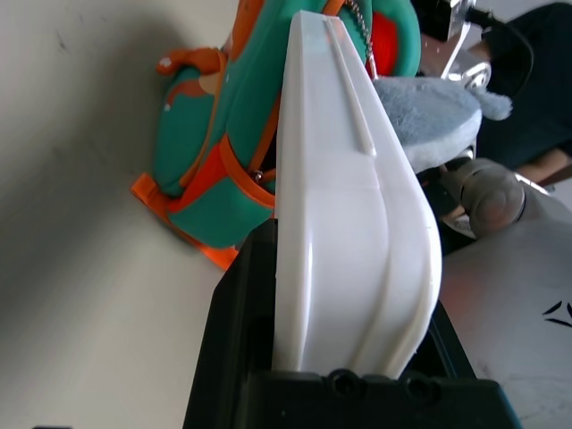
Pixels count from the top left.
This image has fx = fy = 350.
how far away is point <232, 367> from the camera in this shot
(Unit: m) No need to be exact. 0.07 metres.
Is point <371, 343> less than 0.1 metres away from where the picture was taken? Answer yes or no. Yes.
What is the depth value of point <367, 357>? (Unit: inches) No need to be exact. 3 inches.
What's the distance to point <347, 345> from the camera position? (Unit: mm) 73 millimetres.
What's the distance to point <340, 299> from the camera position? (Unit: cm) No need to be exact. 7 centimetres.
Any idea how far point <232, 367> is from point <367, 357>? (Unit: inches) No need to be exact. 1 inch.
